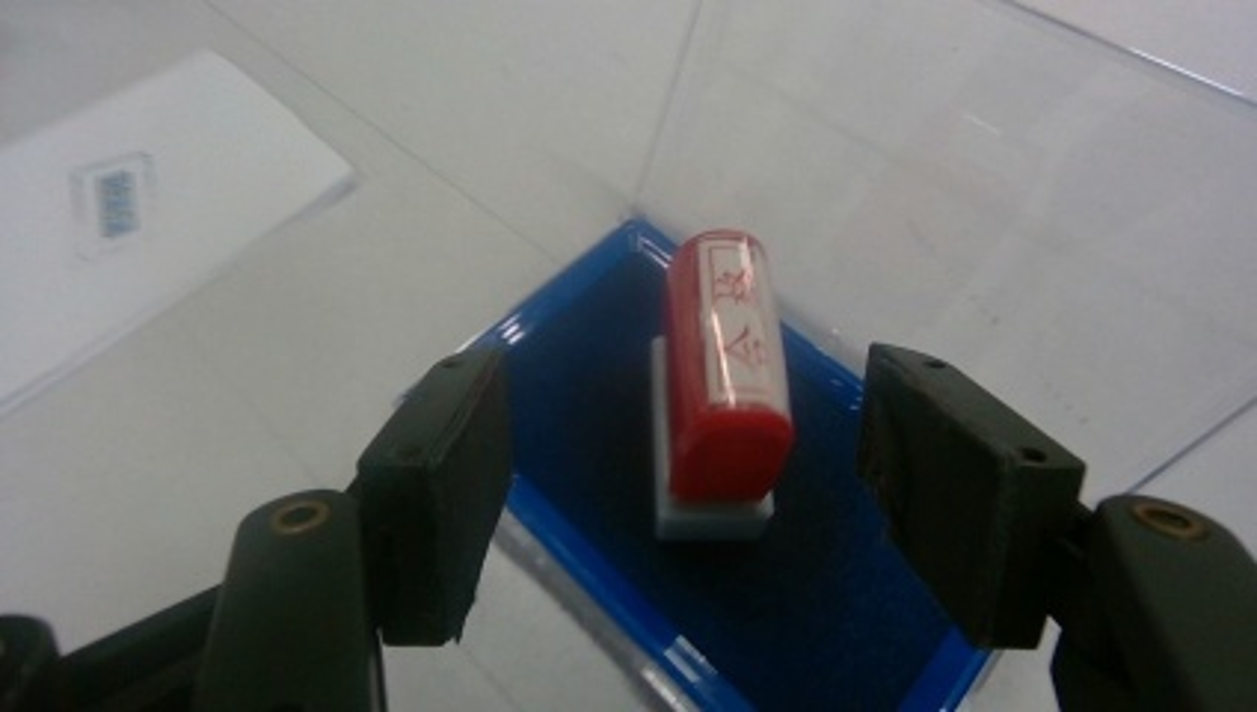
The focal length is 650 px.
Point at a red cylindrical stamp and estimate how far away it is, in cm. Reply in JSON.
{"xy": [730, 422], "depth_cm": 11.7}
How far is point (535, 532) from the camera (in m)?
0.14
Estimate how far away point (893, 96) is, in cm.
23.9
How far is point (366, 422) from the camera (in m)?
0.17
